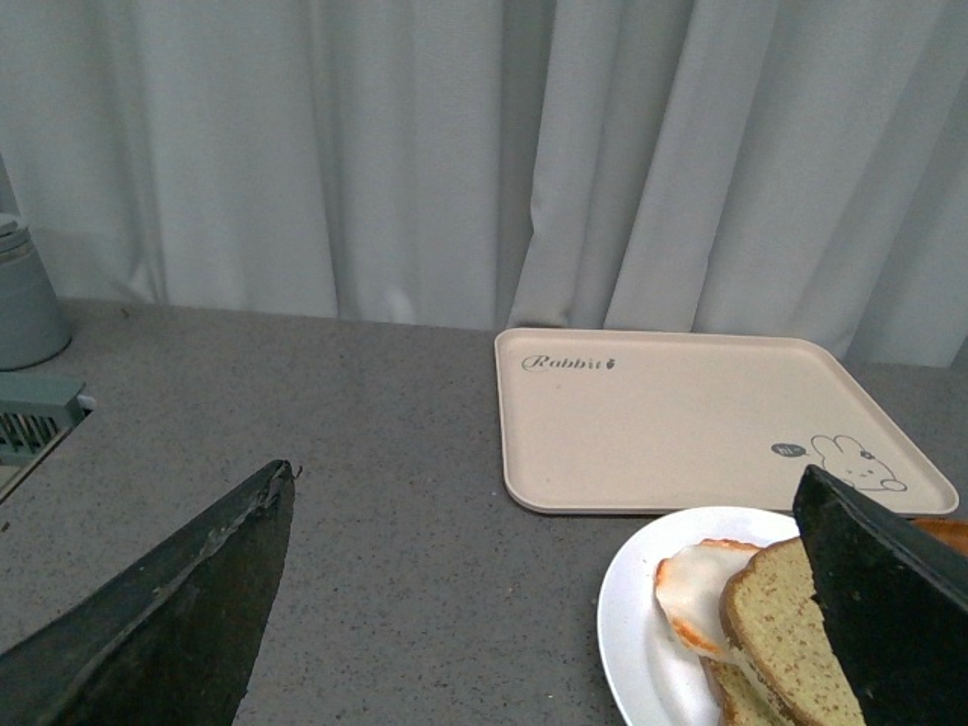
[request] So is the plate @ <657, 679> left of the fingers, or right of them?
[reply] right
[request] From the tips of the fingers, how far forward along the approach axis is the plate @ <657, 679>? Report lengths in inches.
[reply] 5.1 inches
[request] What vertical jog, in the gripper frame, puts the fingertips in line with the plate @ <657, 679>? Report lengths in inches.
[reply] down: 10.2 inches
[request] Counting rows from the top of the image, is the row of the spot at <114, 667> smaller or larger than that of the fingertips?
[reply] larger
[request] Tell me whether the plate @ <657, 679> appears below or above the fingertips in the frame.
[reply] below
